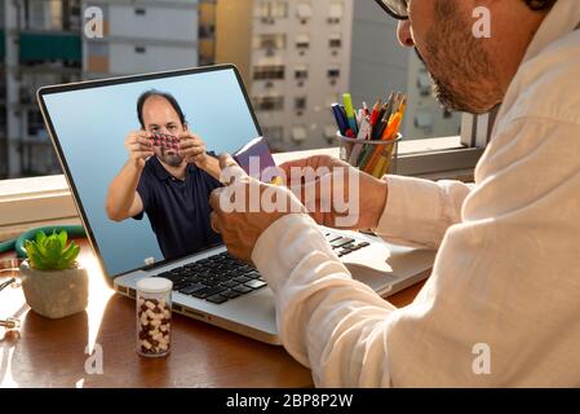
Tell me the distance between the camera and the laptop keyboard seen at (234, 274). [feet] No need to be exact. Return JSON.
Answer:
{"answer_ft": 5}
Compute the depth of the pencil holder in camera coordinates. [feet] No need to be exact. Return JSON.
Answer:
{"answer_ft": 6}
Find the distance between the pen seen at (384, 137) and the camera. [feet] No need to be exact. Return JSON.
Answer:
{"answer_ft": 6}
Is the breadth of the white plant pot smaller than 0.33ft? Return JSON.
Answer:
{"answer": true}
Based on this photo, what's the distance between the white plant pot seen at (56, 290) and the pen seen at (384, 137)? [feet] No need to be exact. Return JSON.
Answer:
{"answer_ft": 2}
